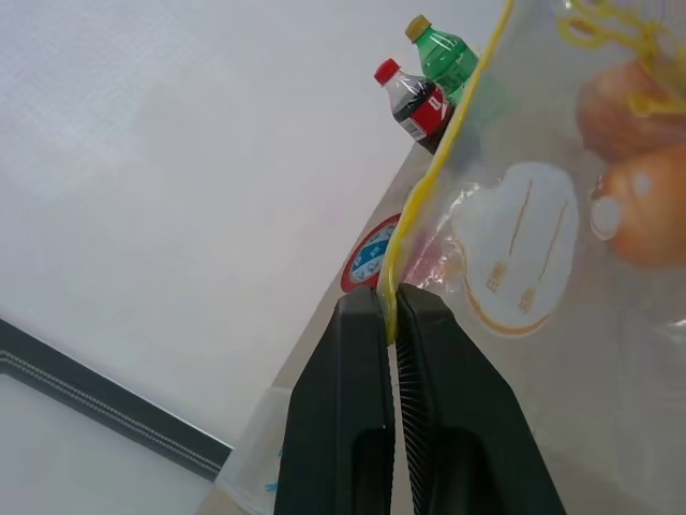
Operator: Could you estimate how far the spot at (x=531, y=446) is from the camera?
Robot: 5.9 centimeters
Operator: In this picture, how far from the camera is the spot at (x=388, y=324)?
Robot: 9.2 centimeters
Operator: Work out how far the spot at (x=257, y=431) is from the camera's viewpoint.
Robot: 42.1 centimeters
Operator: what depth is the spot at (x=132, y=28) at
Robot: 66.1 centimeters
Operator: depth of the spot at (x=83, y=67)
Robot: 64.0 centimeters
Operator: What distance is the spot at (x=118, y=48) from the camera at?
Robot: 65.6 centimeters
